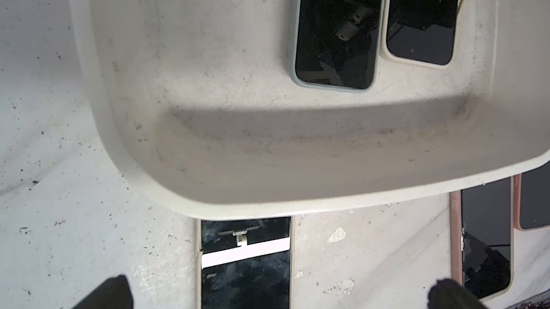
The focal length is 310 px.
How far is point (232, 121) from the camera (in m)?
0.24
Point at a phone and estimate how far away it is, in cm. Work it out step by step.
Pixel: (243, 248)
Opposite edges: (199, 295), (290, 296)
Span in pixels = √((290 − 199)² + (296 − 295)²) = 91 px
True span ≈ 7.3 cm
Depth = focal length × true span / span in pixels = 310 × 7.3 / 91 = 24.9 cm
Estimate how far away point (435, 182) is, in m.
0.21
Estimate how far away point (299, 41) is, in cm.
23.8
